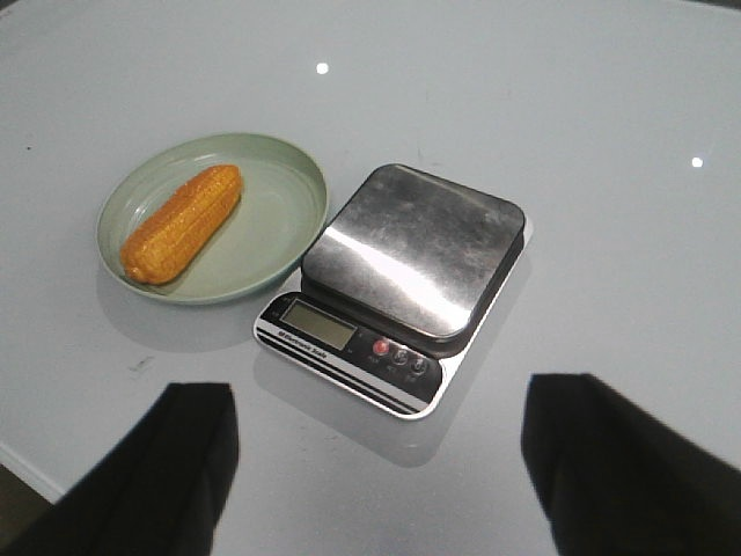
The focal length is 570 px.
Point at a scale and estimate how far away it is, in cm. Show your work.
Position in the image: (384, 304)
Opposite edges: (318, 236), (481, 325)
Apparent size = √((481 − 318)² + (325 − 236)²) = 186 px
Actual size ≈ 14.0 cm
Distance from the camera = focal length × actual size / apparent size = 570 × 14.0 / 186 = 42.9 cm
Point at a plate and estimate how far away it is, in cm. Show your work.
Position in the image: (279, 217)
Opposite edges: (101, 257), (323, 183)
Apparent size = √((323 − 101)² + (257 − 183)²) = 234 px
Actual size ≈ 19.2 cm
Distance from the camera = focal length × actual size / apparent size = 570 × 19.2 / 234 = 46.8 cm
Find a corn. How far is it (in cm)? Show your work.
Position in the image: (163, 246)
Opposite edges: (130, 279), (238, 171)
Apparent size = √((238 − 130)² + (279 − 171)²) = 153 px
Actual size ≈ 13.1 cm
Distance from the camera = focal length × actual size / apparent size = 570 × 13.1 / 153 = 48.8 cm
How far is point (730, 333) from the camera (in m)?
0.41
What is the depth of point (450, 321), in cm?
38.6
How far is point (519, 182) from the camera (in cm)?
52.2
